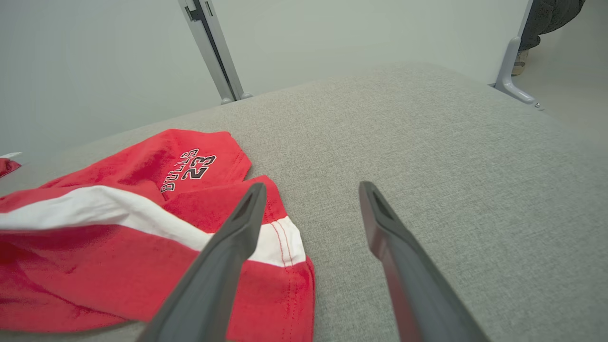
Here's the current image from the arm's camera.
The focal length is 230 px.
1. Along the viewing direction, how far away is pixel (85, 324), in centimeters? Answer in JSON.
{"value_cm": 16.0}
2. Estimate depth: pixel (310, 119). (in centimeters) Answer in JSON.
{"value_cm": 31.7}
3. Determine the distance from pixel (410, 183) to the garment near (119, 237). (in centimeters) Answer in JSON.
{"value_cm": 24.4}
